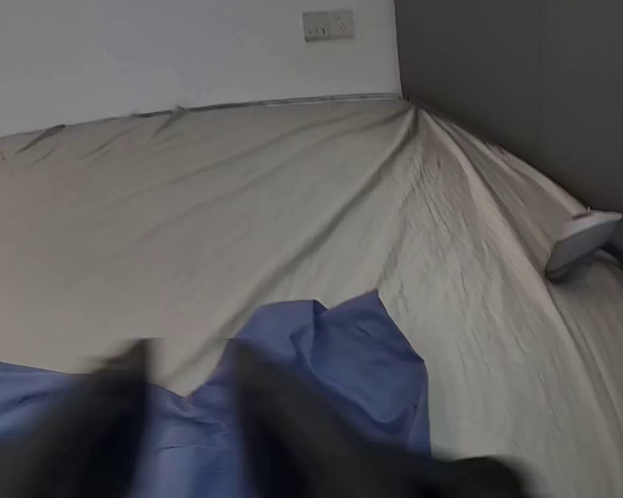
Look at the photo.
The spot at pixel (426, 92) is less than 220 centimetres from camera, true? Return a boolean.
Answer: True
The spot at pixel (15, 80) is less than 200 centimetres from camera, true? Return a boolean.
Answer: True
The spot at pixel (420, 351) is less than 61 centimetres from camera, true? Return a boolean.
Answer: True
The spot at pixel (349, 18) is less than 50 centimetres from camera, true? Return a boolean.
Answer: False
